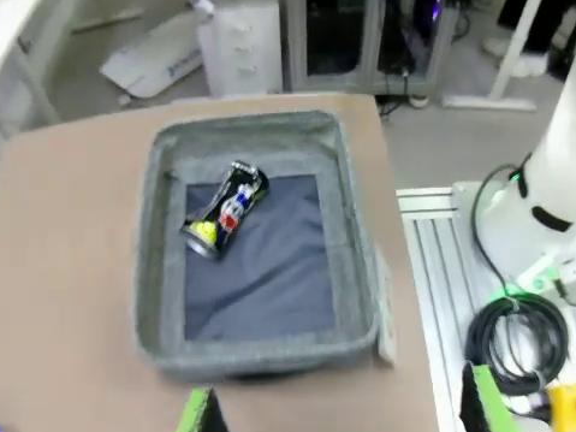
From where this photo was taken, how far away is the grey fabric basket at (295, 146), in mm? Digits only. 526
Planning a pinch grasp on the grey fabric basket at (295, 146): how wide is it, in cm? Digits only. 22.2
